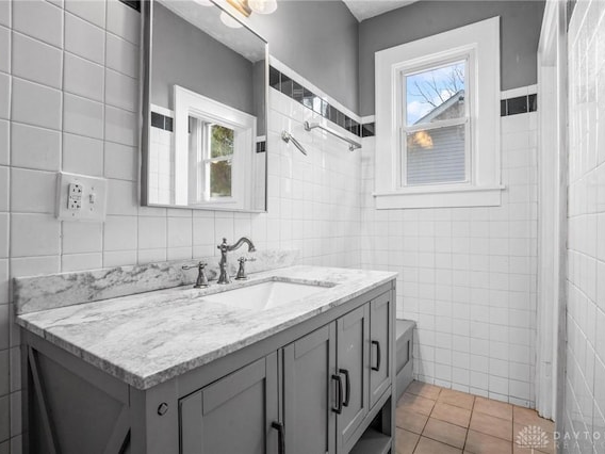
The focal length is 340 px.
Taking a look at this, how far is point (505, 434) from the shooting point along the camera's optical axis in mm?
1878

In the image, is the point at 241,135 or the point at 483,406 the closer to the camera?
the point at 241,135

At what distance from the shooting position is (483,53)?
230 cm

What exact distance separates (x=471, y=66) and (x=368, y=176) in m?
1.02

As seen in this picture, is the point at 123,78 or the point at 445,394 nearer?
the point at 123,78

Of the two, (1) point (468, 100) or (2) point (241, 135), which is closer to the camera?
(2) point (241, 135)

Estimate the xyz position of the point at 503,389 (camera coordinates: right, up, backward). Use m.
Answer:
(1.30, -1.05, -2.23)

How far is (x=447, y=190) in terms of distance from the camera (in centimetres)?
239

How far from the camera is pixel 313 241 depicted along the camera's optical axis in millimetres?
2126

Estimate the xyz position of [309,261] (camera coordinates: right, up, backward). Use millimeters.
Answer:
(41, -212, -2080)

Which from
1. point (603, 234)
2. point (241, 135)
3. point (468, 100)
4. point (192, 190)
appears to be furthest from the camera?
point (468, 100)

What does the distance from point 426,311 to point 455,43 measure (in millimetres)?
1898

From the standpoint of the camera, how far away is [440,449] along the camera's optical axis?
68.9 inches

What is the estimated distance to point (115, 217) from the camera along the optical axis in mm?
1061

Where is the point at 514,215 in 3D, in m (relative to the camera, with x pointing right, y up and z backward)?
(1.35, 0.07, -2.20)

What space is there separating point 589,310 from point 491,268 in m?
1.45

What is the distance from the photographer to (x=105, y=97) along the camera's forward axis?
103 centimetres

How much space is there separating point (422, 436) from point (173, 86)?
2.09 metres

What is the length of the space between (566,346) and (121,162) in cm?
167

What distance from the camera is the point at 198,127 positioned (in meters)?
1.33

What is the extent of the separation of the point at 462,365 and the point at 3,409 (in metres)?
2.45

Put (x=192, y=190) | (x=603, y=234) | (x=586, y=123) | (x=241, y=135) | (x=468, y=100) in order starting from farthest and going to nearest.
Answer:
(x=468, y=100) → (x=241, y=135) → (x=192, y=190) → (x=586, y=123) → (x=603, y=234)

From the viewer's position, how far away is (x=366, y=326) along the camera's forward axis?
4.42 ft
